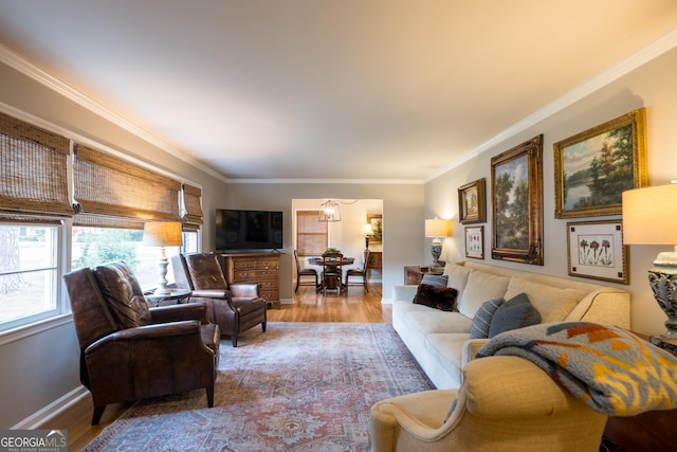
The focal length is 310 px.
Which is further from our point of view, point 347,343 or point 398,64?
point 347,343

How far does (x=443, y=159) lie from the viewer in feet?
14.1

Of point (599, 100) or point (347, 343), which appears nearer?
point (599, 100)

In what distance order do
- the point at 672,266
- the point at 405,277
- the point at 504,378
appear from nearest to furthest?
the point at 504,378 < the point at 672,266 < the point at 405,277

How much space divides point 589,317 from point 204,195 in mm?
4756

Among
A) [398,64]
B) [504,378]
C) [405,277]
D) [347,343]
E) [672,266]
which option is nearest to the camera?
[504,378]

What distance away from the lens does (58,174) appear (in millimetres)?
2195

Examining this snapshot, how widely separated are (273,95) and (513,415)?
2.38 meters

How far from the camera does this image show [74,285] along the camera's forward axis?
7.01ft

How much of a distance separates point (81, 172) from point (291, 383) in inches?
94.9

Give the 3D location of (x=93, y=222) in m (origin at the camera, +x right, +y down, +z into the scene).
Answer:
(-2.10, -0.03, 2.63)

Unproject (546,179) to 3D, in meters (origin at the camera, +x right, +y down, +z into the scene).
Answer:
(1.78, -0.40, 2.63)

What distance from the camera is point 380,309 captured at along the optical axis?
17.5 feet

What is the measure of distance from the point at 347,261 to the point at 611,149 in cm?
511

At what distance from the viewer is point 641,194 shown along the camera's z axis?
148 cm

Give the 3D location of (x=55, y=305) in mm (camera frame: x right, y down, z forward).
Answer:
(-2099, 589, 2279)

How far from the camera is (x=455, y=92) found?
2328 mm

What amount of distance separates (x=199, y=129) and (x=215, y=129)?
0.16 meters

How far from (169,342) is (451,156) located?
12.4ft

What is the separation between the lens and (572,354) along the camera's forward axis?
30.0 inches

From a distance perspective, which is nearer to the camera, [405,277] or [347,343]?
[347,343]

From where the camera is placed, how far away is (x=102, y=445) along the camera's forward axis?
6.06ft

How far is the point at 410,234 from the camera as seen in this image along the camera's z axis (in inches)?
229
